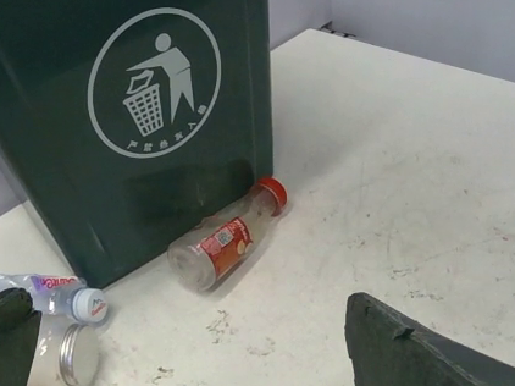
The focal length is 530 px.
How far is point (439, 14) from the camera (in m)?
0.76
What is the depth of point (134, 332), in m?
0.51
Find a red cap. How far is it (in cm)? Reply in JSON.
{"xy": [267, 182], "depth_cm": 57.2}
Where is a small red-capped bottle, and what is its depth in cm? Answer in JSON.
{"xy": [214, 247], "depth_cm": 49.6}
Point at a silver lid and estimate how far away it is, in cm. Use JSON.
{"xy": [81, 356], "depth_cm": 45.0}
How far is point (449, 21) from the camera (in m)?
0.76
